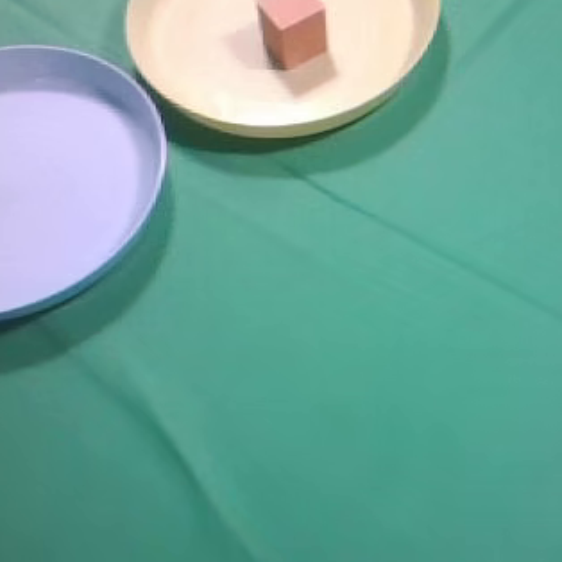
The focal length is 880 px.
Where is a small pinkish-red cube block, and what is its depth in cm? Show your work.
Position in the image: (292, 15)
Opposite edges: (261, 31), (325, 22)
Span in the image = sqrt((325 - 261)^2 + (31 - 22)^2) = 65 px
Actual span: about 3.8 cm
Distance from the camera = focal length * actual span / span in the image = 880 * 3.8 / 65 = 51.4 cm
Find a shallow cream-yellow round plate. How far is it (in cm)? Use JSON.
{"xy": [194, 36], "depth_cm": 55.2}
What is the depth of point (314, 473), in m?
0.43
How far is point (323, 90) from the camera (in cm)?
52.5
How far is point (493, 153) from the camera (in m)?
0.51
